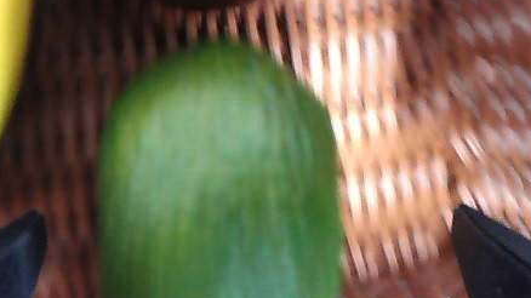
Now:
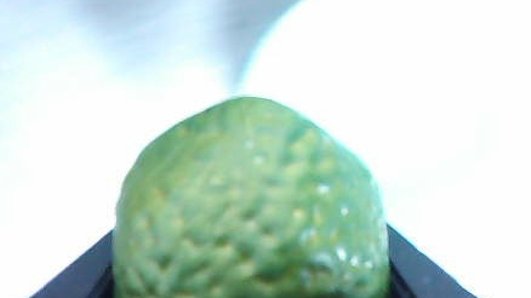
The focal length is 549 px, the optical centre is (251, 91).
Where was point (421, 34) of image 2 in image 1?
out of view
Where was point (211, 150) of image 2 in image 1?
moved
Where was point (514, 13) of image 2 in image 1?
out of view
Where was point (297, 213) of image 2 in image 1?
moved
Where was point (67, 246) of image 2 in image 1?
out of view
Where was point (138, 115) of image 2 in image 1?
out of view
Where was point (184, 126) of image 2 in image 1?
moved
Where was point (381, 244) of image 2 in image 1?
on the gripper
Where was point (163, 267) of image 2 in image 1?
moved
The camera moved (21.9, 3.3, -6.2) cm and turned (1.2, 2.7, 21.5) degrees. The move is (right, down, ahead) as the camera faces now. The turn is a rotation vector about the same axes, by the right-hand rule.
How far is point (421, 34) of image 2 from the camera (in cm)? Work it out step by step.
Same point in image 1: out of view, so can't triangulate
Estimated depth ≈ 29.0 cm
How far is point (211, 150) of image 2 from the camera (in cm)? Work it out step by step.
Same point in image 1: it moved, so can't triangulate
Estimated depth ≈ 9.3 cm
